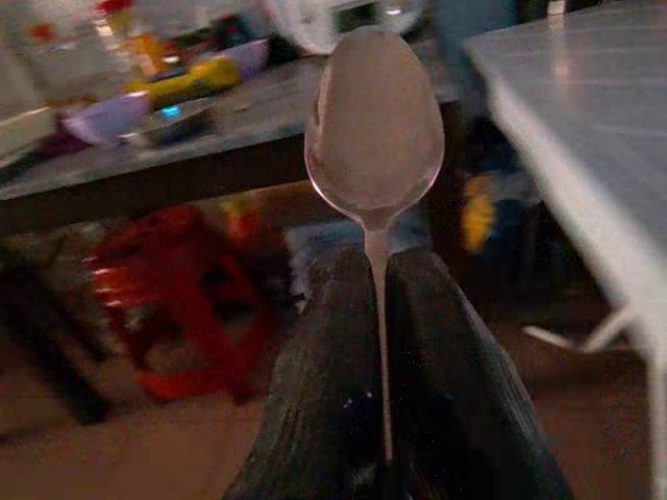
As the crow flies, the surface at (x=351, y=77) to the surface at (x=99, y=283) is 960 millimeters.
Between the surface at (x=446, y=285) and the surface at (x=99, y=283), the nearer to the camera turns out to be the surface at (x=446, y=285).
In this image, the depth of the surface at (x=133, y=302) is roughly 934 millimeters.
